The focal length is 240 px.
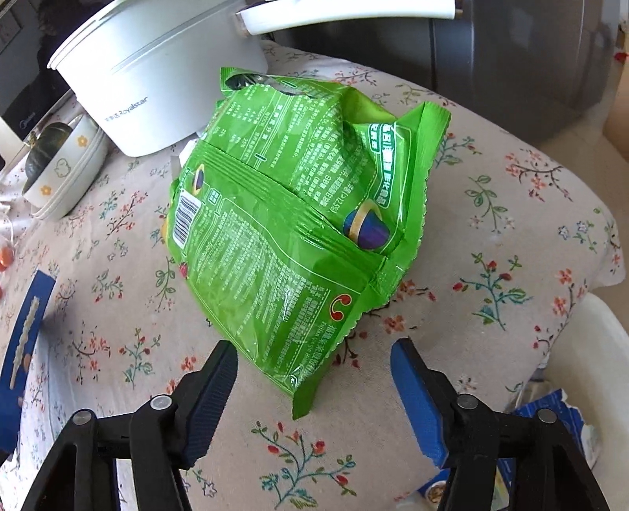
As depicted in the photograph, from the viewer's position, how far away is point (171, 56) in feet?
0.56

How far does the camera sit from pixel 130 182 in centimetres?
25.4

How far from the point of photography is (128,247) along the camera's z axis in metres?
0.20

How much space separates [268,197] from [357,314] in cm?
6.0

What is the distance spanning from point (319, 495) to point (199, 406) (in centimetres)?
7.3

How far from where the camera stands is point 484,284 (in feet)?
0.40

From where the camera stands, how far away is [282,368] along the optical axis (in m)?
0.11

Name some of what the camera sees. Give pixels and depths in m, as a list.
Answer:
- white plastic electric pot (157, 90): 0.188 m
- crinkled green plastic snack bag (291, 220): 0.107 m
- floral tablecloth (491, 244): 0.128 m

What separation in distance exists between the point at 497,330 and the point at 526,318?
0.060 ft

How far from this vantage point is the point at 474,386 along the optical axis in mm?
101

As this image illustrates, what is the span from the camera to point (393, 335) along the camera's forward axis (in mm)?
122

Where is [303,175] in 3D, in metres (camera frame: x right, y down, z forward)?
(-0.004, -0.034, 0.106)

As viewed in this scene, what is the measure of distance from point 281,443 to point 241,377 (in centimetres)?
3.9

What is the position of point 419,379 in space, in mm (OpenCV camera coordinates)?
(34, 38, 82)

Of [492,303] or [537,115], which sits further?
[537,115]

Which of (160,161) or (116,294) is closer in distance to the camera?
(116,294)

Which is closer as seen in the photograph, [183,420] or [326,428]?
[183,420]

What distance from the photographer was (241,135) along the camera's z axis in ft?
0.44
